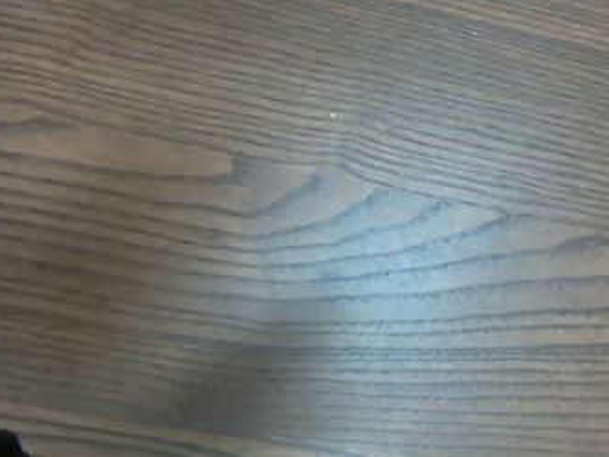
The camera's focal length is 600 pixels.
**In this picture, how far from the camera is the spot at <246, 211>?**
26.9 centimetres.

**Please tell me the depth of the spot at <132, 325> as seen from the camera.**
26.0 centimetres.

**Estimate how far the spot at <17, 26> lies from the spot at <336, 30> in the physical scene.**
14.0 centimetres.

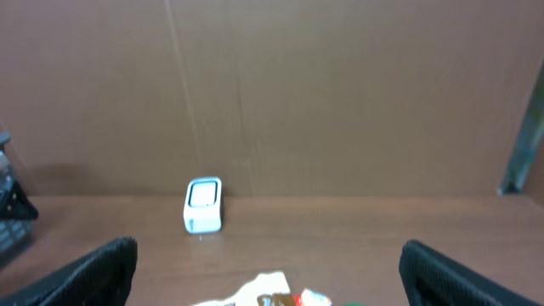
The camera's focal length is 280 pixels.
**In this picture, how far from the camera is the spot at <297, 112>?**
68.3 centimetres.

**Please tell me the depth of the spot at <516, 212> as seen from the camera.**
63.6 centimetres.

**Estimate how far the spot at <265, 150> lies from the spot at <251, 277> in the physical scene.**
32.0 centimetres.

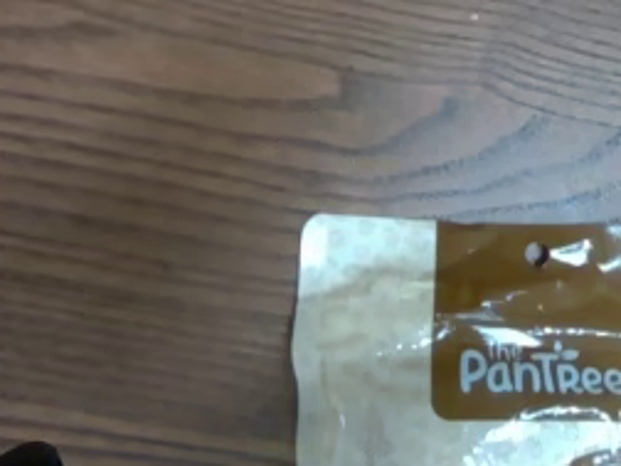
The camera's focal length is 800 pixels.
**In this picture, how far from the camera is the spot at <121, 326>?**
27.2 centimetres.

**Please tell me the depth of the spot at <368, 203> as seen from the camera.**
26.8 centimetres.

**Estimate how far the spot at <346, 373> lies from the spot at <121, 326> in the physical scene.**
7.3 centimetres.

